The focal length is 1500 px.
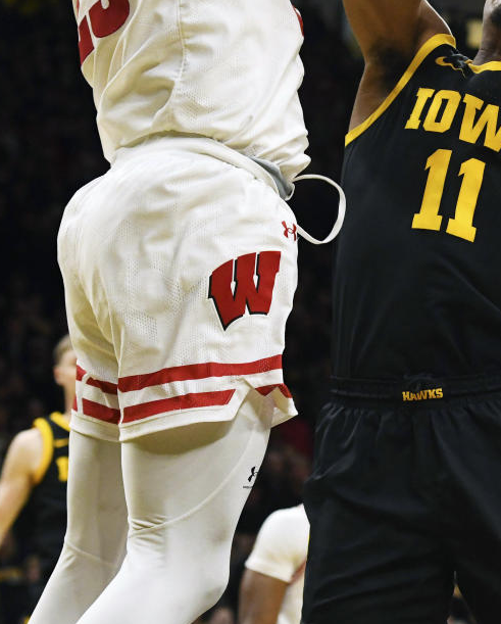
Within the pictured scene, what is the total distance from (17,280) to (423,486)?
11790 mm

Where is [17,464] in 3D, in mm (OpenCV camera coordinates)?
(-952, 624, 6226)

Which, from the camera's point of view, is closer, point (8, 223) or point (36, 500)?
point (36, 500)

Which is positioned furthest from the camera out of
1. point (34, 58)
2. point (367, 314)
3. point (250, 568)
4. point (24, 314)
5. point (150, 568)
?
point (34, 58)

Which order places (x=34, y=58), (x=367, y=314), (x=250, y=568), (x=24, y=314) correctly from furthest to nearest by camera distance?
(x=34, y=58) > (x=24, y=314) > (x=250, y=568) > (x=367, y=314)

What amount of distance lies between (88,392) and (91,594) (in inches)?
15.0

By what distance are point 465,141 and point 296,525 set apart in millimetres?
2621

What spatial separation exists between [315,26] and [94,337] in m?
14.7

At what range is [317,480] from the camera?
10.1 ft

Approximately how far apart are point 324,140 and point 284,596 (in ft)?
35.9

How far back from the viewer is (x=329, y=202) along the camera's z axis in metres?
16.0

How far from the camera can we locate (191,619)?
2.58 meters

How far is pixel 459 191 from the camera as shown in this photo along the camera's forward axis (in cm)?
311

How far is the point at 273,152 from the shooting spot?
286 cm

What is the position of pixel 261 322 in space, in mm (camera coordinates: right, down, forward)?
(20, 18, 2698)

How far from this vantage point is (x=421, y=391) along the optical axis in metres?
3.02

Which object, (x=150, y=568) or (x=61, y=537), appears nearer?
(x=150, y=568)

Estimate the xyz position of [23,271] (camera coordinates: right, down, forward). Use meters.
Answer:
(-2.18, -0.39, 14.68)

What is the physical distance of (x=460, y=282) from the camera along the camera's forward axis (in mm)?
3030

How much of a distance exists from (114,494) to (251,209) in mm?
616

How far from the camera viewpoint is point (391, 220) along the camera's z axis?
3.13m

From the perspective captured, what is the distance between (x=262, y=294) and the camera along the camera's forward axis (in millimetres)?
2696

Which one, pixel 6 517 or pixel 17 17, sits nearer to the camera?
pixel 6 517
